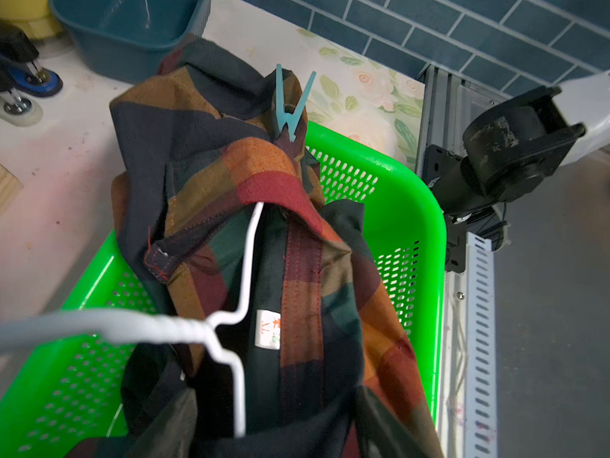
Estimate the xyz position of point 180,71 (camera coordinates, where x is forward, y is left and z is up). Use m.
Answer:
(0.183, 0.092, 0.107)

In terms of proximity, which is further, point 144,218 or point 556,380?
point 556,380

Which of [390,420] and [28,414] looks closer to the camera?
[390,420]

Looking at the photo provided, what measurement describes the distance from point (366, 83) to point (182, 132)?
424 millimetres

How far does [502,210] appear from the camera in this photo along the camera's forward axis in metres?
0.46

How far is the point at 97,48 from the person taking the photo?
0.29 metres

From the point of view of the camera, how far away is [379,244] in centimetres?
32.8

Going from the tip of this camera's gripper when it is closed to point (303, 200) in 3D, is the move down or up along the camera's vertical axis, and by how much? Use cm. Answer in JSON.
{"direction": "up", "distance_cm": 7.1}

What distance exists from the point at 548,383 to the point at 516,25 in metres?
0.53

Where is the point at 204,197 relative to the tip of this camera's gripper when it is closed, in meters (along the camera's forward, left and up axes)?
(0.060, 0.050, 0.074)

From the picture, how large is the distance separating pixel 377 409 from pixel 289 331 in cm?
6.2

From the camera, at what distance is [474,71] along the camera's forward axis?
1.900 feet

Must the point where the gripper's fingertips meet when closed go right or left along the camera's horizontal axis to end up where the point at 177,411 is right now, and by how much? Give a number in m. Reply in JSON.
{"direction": "left", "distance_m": 0.024}

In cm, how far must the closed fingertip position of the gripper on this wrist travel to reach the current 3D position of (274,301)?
4.6

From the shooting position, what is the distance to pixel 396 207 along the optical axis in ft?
0.99

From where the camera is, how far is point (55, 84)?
296 millimetres

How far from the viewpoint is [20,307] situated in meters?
0.20

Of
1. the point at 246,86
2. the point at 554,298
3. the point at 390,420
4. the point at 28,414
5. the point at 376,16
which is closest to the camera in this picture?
the point at 390,420

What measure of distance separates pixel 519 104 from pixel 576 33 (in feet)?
1.19

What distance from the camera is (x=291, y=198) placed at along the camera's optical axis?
141 millimetres

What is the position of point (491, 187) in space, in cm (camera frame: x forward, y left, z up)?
(32.4, -20.9, 4.3)

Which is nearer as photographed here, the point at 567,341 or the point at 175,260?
the point at 175,260

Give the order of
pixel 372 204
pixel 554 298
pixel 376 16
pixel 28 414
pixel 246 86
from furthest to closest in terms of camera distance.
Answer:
pixel 376 16, pixel 554 298, pixel 372 204, pixel 246 86, pixel 28 414

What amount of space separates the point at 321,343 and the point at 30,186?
0.34 metres

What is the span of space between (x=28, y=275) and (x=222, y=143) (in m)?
0.24

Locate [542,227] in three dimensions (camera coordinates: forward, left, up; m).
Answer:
(0.472, -0.383, 0.000)

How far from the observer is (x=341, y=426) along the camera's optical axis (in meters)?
0.09
